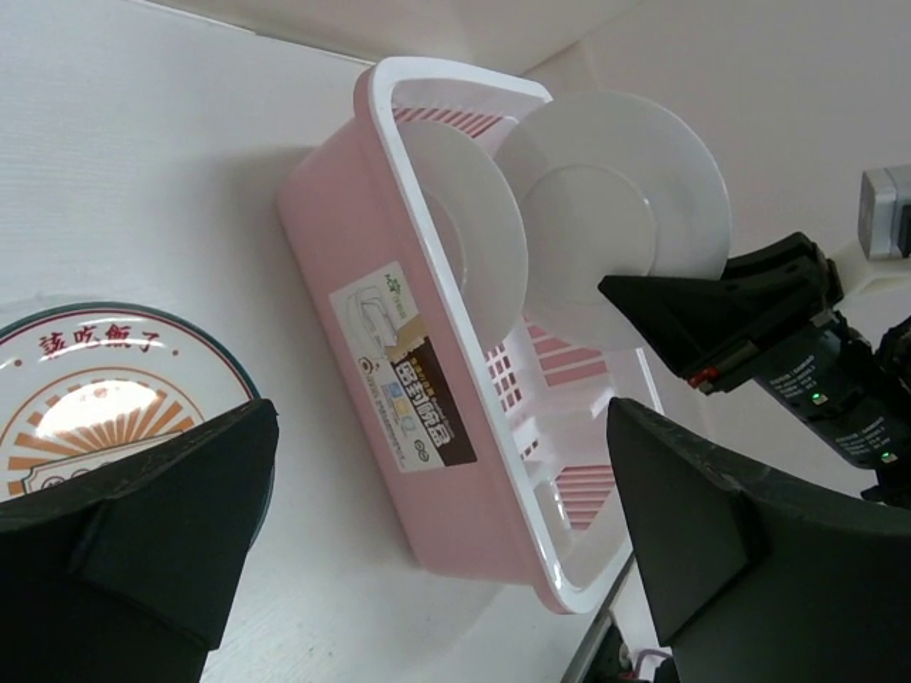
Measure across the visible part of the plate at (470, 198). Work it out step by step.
Physical size: about 14.5 cm
Edges: (441, 124), (516, 321)
Size in pixels = sqrt((516 - 441)^2 + (321 - 124)^2) = 211 px
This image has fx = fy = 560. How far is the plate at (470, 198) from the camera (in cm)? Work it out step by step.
Depth = focal length * physical size / size in pixels = 560 * 14.5 / 211 = 38.5 cm
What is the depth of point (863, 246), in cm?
30.0
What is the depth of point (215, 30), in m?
0.445
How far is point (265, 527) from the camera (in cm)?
37.4
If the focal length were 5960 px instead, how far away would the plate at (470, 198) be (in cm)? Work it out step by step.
Depth = focal length * physical size / size in pixels = 5960 * 14.5 / 211 = 409.6 cm
